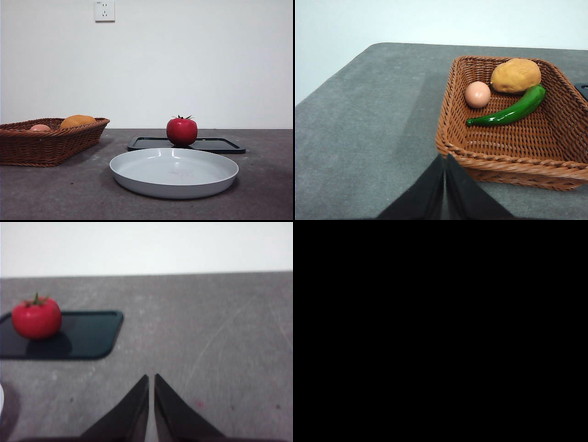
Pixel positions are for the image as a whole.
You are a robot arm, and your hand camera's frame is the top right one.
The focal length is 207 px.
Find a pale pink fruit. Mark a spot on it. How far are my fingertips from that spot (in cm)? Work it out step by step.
Where the fingertips would meet: at (446, 160), depth ≈ 12.3 cm
Pale pink fruit: at (478, 94), depth ≈ 33.6 cm
Forward = object depth − fingertip depth = 33.6 − 12.3 = 21.3 cm
Right of the fingertips ≈ 5.2 cm
Down from the fingertips ≈ -5.5 cm
Distance = √(forward² + right² + down²) = √(21.3² + 5.2² + (-5.5)²) = 22.6 cm
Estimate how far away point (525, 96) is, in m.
0.339
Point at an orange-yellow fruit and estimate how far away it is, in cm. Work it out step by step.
Pixel: (515, 76)
Edges: (515, 58), (515, 92)
Apparent size = 92 − 58 = 34 px
Actual size ≈ 6.4 cm
Distance = focal length × actual size ÷ apparent size = 207 × 6.4 ÷ 34 = 39.0 cm
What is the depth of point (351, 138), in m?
0.308
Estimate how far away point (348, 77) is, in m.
0.481
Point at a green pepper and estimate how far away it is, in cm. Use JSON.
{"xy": [510, 111], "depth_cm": 31.2}
